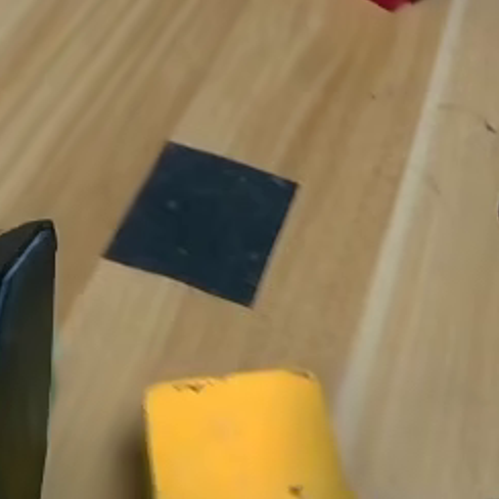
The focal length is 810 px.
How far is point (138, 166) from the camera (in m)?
0.275
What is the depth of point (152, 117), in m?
0.291
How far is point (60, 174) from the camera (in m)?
0.271
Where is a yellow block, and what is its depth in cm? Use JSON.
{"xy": [242, 452], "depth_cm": 17.2}
